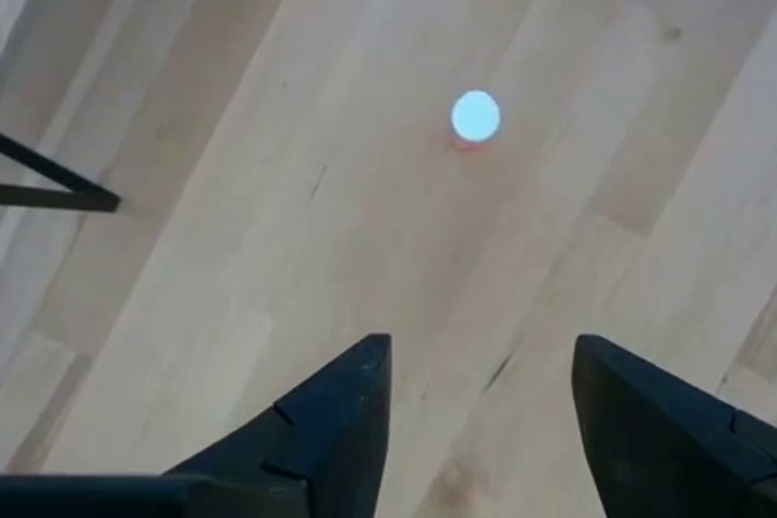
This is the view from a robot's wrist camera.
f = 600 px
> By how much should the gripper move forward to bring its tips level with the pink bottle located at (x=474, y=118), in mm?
About 246 mm
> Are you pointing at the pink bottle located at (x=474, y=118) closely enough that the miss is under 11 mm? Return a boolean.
False
